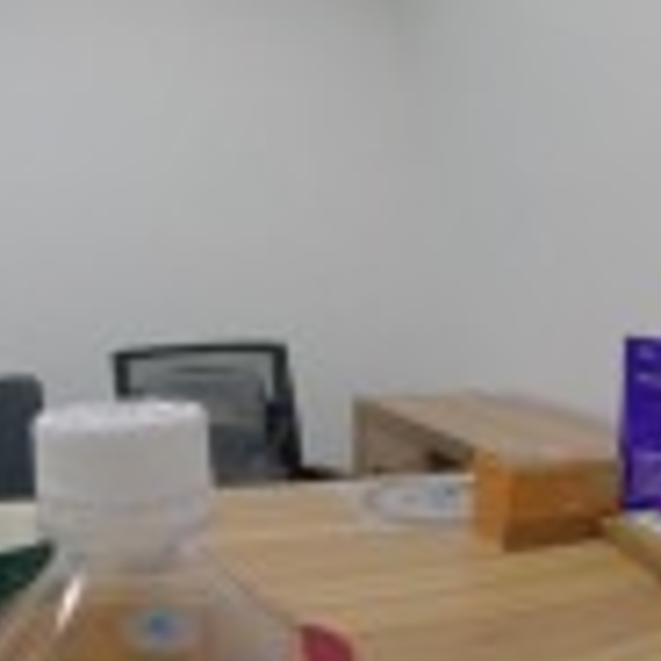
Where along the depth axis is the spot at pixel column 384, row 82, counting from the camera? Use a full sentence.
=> The photo places the spot at pixel column 384, row 82 at a depth of 2.03 m.
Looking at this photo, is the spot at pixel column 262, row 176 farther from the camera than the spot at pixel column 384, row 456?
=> yes
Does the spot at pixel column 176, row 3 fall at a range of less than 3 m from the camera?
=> yes
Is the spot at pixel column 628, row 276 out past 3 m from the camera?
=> no
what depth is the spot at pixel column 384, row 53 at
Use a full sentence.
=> The z-distance from the camera to the spot at pixel column 384, row 53 is 2.03 m.
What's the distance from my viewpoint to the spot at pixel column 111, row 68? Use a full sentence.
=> The spot at pixel column 111, row 68 lies at roughly 1.74 m from the camera.
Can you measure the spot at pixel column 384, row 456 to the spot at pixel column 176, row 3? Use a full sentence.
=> The spot at pixel column 176, row 3 lies at a distance from the spot at pixel column 384, row 456 of about 1.53 m.
